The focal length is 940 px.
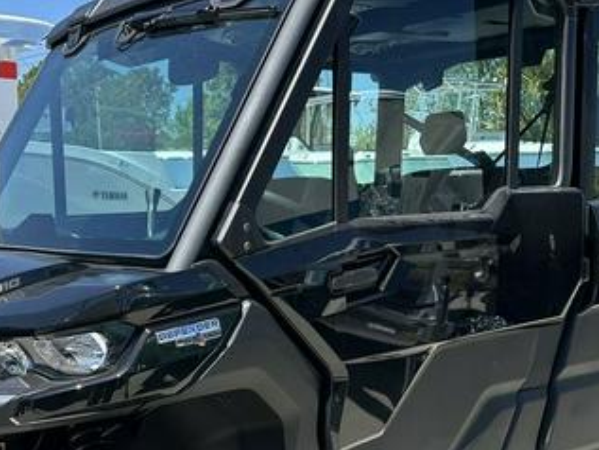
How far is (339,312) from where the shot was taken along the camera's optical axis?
261 centimetres

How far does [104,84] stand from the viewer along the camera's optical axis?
3002mm

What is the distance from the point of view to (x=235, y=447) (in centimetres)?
267

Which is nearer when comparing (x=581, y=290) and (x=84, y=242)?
(x=84, y=242)

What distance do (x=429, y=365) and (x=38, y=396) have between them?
122 centimetres

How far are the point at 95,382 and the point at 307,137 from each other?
0.89 metres

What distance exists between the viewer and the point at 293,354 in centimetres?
251

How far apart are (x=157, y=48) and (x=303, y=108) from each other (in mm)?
566

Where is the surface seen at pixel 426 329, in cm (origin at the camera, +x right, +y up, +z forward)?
(37, -31, 281)

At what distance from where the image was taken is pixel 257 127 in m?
2.50

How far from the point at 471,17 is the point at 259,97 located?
87 centimetres

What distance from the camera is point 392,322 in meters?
2.73

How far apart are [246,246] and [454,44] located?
104cm

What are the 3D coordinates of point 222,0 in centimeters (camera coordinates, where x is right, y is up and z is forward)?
(-22, 63, 267)

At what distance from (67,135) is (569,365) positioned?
6.14ft

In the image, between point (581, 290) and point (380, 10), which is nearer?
point (380, 10)

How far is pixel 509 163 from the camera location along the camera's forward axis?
312cm

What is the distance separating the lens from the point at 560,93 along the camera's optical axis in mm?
3264

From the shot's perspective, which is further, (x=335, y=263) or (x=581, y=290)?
(x=581, y=290)

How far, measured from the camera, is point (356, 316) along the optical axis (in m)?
2.64

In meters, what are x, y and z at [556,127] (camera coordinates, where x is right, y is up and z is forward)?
(0.85, 0.32, 3.27)
